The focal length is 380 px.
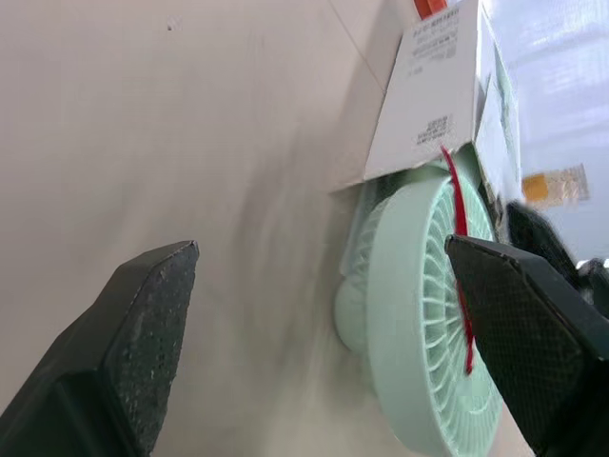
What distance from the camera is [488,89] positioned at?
0.30 meters

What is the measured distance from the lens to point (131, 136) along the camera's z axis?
15.0cm

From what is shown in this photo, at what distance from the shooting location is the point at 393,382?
0.15m

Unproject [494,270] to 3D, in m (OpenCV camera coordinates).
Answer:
(0.040, 0.009, 0.080)

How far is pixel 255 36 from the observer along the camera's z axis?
0.731 feet

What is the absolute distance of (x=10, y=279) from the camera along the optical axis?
11.1 cm

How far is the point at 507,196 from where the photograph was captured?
1.000 feet

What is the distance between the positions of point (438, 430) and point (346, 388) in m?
0.10

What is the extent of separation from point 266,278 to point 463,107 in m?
0.18

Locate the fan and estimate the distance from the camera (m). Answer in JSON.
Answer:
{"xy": [428, 304], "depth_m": 0.160}

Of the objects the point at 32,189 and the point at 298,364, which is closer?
the point at 32,189

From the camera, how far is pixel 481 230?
0.24 metres

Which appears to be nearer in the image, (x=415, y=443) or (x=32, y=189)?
(x=32, y=189)

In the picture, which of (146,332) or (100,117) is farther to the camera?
(100,117)

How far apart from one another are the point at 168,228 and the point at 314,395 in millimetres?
125

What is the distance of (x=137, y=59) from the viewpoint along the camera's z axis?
0.16 m

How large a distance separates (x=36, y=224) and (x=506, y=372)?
0.14 metres

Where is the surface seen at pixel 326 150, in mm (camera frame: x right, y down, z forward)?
(14, -54, 263)
